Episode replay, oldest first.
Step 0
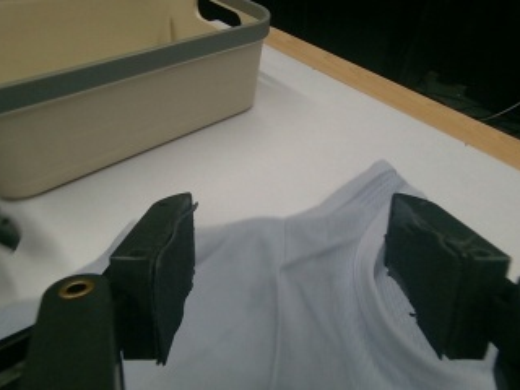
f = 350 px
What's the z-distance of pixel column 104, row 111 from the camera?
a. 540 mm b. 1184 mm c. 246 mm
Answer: c
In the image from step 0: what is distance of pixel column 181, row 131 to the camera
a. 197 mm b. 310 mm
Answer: b
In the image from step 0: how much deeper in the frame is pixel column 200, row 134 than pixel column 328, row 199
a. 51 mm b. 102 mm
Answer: a
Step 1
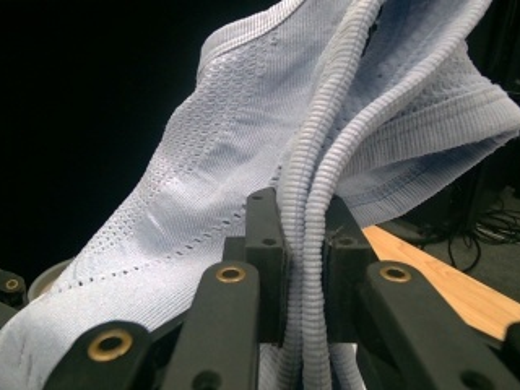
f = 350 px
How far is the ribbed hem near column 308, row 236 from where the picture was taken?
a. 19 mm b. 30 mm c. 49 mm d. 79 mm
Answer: d
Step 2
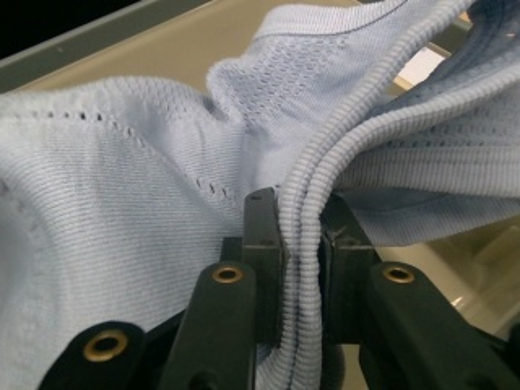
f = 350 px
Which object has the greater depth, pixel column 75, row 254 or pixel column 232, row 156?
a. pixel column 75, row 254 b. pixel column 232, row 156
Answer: b
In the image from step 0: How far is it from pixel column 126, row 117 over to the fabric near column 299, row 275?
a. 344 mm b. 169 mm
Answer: b
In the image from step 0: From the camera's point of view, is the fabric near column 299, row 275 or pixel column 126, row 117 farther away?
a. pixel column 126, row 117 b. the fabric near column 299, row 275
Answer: a
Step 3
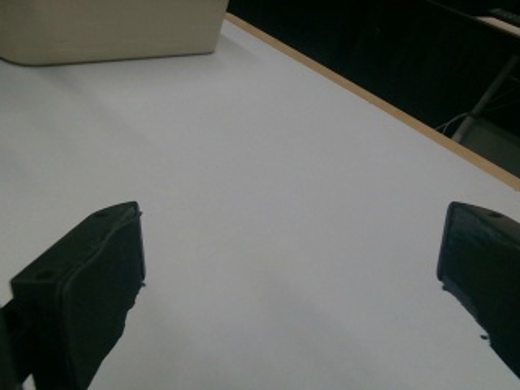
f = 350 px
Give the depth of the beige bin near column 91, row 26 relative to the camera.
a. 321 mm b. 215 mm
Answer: a
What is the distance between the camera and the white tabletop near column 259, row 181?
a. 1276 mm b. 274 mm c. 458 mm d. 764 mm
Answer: b
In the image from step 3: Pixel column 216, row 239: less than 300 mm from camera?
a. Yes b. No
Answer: a
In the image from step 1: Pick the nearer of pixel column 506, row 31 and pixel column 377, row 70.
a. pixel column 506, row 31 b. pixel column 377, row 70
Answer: b
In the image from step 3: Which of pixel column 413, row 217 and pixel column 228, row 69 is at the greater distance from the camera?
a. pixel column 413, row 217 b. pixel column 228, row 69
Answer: b
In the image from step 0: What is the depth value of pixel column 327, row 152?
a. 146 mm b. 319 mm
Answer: b
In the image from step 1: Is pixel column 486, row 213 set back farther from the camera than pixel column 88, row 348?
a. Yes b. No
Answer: a
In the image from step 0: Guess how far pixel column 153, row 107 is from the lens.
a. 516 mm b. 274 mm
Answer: b
